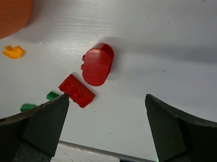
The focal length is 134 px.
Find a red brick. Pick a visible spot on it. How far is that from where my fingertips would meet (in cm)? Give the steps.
Where the fingertips would meet: at (106, 96), depth ≈ 14.9 cm
Red brick: at (76, 90), depth ≈ 24.5 cm
Ahead = object depth - fingertip depth = 24.5 - 14.9 = 9.6 cm
Right of the fingertips ≈ -5.8 cm
Down from the fingertips ≈ 0.1 cm
Straight-line distance = √(ahead² + right² + down²) = √(9.6² + (-5.8)² + 0.1²) = 11.2 cm
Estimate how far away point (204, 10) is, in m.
0.16
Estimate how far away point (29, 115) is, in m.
0.09
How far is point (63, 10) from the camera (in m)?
0.20
